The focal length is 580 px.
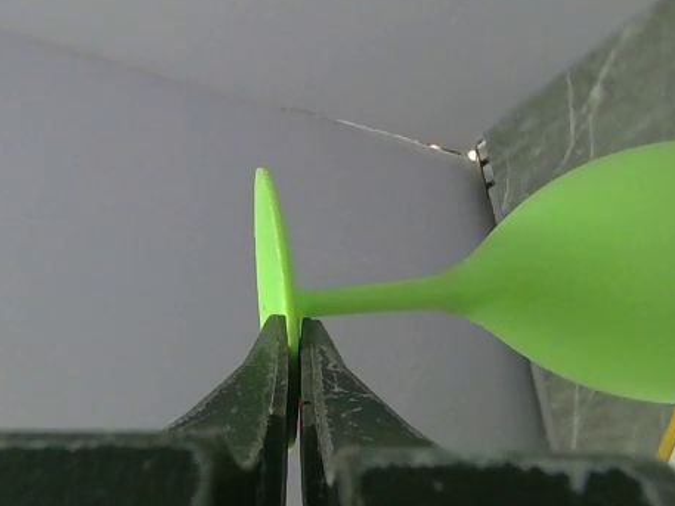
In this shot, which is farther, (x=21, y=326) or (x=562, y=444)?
(x=562, y=444)

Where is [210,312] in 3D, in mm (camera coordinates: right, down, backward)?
(-98, 45, -439)

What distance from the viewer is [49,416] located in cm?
34.9

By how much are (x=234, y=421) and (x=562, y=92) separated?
1.919 feet

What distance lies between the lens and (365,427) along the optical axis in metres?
0.080

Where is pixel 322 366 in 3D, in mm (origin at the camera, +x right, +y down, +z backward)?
(-3, 21, -105)

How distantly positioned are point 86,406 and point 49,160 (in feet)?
0.604

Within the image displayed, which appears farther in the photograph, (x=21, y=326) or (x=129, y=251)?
(x=129, y=251)

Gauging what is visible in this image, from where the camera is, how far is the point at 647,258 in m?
0.155

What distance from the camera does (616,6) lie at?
51.6 cm

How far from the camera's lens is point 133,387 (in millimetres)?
385

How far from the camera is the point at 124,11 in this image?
44.6cm

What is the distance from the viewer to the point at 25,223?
388 mm

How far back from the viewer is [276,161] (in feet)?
1.763

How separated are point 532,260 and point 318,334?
73 mm

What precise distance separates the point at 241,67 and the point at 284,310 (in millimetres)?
431

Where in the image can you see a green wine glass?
(659, 279)

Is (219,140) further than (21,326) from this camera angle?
Yes
